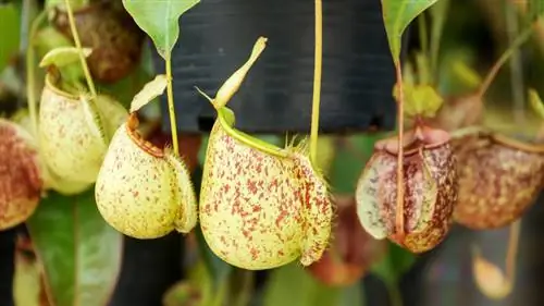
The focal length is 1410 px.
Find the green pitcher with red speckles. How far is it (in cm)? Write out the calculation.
Location: (260, 194)
Edges: (221, 87), (284, 264)
Size in the image = sqrt((284 - 221)^2 + (264 - 87)^2) = 188 px
Physical size: about 7.4 cm
Depth = focal length * physical size / size in the image = 1410 * 7.4 / 188 = 55.5 cm
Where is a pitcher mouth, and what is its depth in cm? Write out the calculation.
Location: (415, 141)
Edges: (374, 147), (448, 135)
Size in the image = sqrt((448 - 374)^2 + (147 - 135)^2) = 75 px
Physical size: about 3.2 cm
Depth = focal length * physical size / size in the image = 1410 * 3.2 / 75 = 60.2 cm
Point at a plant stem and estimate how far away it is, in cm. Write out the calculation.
Location: (399, 157)
Edges: (399, 61), (402, 237)
Size in the image = sqrt((402 - 399)^2 + (237 - 61)^2) = 176 px
Physical size: about 7.2 cm
Depth = focal length * physical size / size in the image = 1410 * 7.2 / 176 = 57.7 cm
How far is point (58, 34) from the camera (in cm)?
71.1
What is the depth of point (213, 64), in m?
0.640
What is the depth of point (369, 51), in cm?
64.7
